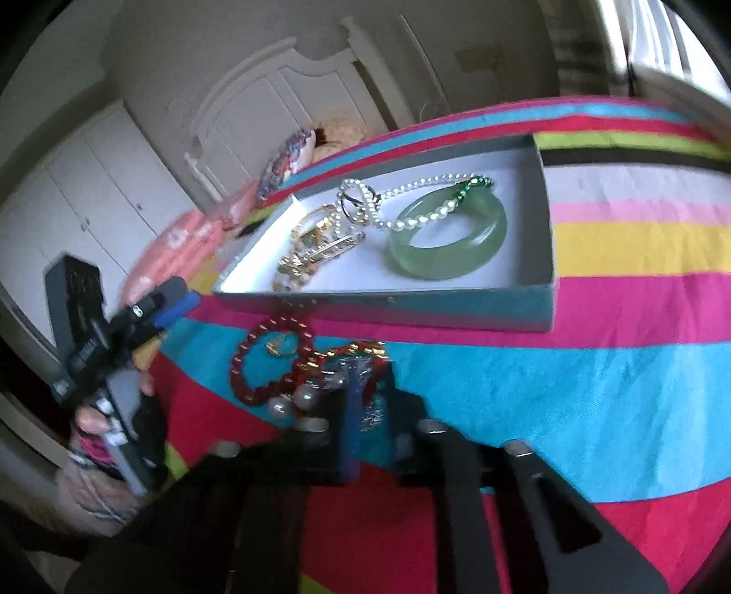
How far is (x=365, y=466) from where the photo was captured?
0.370ft

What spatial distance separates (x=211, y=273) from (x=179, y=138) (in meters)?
1.897

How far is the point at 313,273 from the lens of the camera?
235mm

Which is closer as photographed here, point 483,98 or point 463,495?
point 463,495

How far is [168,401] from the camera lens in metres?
0.237

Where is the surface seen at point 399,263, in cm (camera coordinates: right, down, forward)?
(2.2, -2.7, 19.1)

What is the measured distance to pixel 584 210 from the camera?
14.0cm

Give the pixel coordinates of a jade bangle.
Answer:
(450,242)

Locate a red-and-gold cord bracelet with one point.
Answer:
(356, 349)

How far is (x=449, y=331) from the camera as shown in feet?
0.457

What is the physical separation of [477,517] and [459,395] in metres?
0.074

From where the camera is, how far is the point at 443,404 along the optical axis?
0.381 feet

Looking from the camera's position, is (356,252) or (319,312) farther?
(356,252)

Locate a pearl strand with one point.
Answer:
(423, 220)

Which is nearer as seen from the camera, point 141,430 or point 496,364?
point 496,364

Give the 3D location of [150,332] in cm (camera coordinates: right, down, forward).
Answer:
(-22.7, 3.2, 23.1)

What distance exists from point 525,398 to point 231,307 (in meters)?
0.271

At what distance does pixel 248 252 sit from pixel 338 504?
0.901 ft

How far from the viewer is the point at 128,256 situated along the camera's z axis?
1.593 metres

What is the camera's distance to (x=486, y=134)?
0.284 meters
